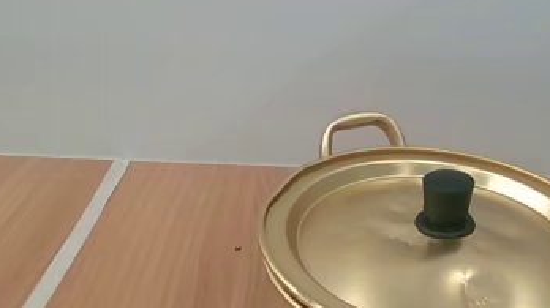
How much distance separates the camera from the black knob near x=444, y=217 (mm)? roughly 279 millimeters
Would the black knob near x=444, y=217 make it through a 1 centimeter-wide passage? no
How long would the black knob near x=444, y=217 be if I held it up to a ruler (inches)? roughly 1.2 inches
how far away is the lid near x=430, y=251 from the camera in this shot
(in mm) roughly 272 millimeters
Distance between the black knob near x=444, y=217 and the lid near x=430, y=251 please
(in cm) roughly 1.8 centimeters
